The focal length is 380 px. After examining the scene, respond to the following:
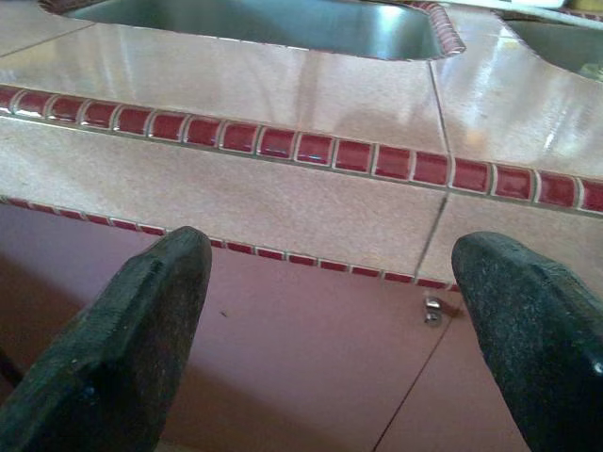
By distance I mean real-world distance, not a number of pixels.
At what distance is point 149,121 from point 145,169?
0.026 m

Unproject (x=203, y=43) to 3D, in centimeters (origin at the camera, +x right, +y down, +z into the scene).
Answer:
(-8.0, -14.2, 30.4)

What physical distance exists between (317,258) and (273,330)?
0.661ft

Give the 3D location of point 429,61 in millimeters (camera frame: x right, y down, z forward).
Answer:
(103, -129, 308)

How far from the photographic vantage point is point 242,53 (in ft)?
0.956

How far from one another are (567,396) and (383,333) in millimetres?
312

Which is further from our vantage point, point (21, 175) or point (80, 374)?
point (21, 175)

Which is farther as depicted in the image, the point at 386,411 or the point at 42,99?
the point at 386,411

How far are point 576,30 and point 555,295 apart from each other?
0.622 metres

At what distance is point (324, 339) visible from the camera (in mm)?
390

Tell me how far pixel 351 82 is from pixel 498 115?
95mm

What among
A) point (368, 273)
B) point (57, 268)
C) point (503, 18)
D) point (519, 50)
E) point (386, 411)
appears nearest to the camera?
point (368, 273)

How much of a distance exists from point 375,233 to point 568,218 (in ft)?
0.289

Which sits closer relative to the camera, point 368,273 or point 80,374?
point 80,374

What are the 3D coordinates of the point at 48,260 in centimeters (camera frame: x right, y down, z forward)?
(-26.8, 4.3, 39.4)

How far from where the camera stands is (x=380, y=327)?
0.356 meters

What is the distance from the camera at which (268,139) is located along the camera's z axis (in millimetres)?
190

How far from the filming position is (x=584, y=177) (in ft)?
0.588

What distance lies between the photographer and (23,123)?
8.05 inches

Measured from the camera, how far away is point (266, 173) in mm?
191

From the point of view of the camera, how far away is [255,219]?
21.1cm

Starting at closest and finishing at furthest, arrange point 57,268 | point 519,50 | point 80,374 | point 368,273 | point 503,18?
point 80,374 < point 368,273 < point 519,50 < point 57,268 < point 503,18

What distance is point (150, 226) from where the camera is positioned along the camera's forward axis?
234 millimetres
